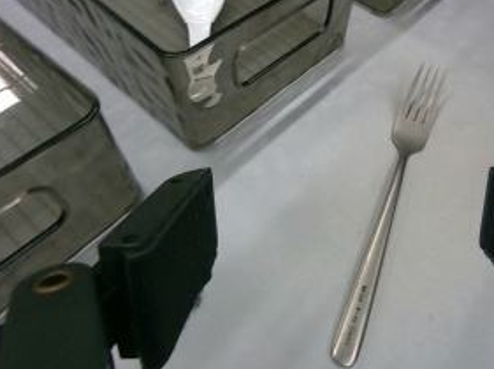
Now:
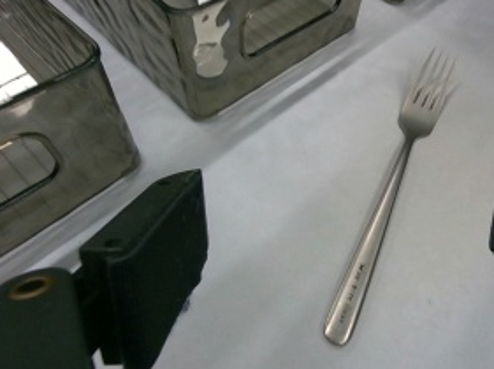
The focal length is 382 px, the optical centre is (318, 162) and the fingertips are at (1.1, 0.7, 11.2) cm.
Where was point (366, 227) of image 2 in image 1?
[366, 248]
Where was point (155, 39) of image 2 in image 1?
[150, 77]
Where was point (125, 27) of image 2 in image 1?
[118, 62]
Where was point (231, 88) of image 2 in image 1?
[226, 115]
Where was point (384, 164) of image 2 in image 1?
[380, 182]
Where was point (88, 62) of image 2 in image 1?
[90, 115]
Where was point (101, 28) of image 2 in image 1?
[92, 60]
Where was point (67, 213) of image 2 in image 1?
[75, 253]
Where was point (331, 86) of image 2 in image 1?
[324, 106]
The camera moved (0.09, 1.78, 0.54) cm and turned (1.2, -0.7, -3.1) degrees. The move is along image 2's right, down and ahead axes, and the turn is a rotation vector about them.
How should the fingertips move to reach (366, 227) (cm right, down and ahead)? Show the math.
In image 1: (366, 248)
Lens distortion: small
Without the rotation = (366, 248) rotated by (-1.2, 0.7, 3.1) degrees = (366, 259)
Parallax in y = 259 - 227 = 32 px
Pixels from centre = 259 - 162 = 97 px
Depth = (focal length * move down - pixels from centre * move ahead) / parallax = (382 * 1.78 - 97 * 0.54) / 32 = (679.96 - 52.38) / 32 = 627.58 / 32 = 19.6 cm
Right of the camera = (x - centre x) * depth / focal length = (366 - 318) * 19.6 / 382 = 2.5 cm
Down from the camera = (y - centre y) * depth / focal length = (227 - 162) * 19.6 / 382 = 3.3 cm
From the fingertips = (right, down, depth) - fingertips = (2.5, 3.3, 19.6) - (1.1, 0.7, 11.2) = (1.4, 2.6, 8.4) cm
Would the fingertips close on that exact spot? no
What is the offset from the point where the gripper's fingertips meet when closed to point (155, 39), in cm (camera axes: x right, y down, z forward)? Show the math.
In image 1: (150, 77)
Lens distortion: small
Without the rotation = (150, 77) rotated by (-1.2, 0.7, 3.1) degrees = (161, 77)
Parallax in y = 77 - 39 = 38 px
Pixels from centre = 77 - 162 = -85 px
Depth = (focal length * move down - pixels from centre * move ahead) / parallax = (382 * 1.78 - (-85) * 0.54) / 38 = (679.96 - (-45.9)) / 38 = 725.86 / 38 = 19.1 cm
Right of the camera = (x - centre x) * depth / focal length = (155 - 318) * 19.1 / 382 = -8.2 cm
Down from the camera = (y - centre y) * depth / focal length = (39 - 162) * 19.1 / 382 = -6.2 cm
From the fingertips = (right, down, depth) - fingertips = (-8.2, -6.2, 19.1) - (1.1, 0.7, 11.2) = (-9.3, -6.9, 7.9) cm
Would the fingertips close on that exact spot? no
